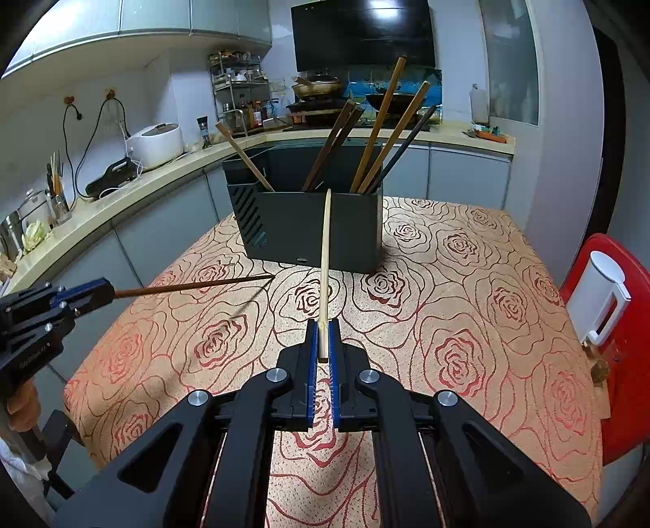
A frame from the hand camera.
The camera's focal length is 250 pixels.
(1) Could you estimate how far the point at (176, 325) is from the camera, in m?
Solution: 0.281 m or so.
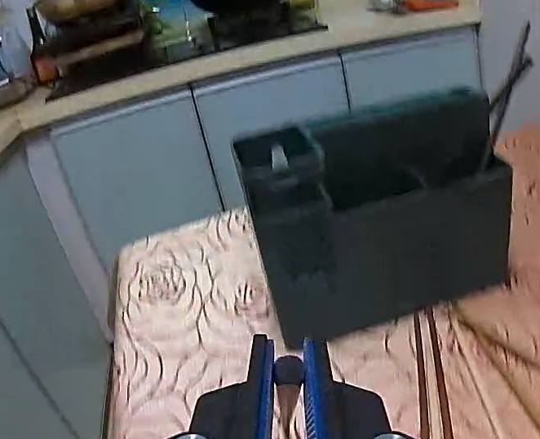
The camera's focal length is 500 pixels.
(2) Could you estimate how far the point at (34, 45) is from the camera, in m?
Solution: 1.459 m or so.
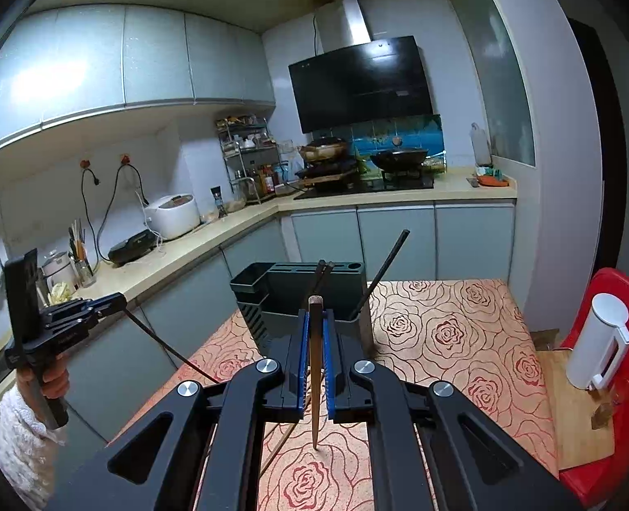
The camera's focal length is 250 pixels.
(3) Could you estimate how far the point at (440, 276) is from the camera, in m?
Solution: 1.110 m or so.
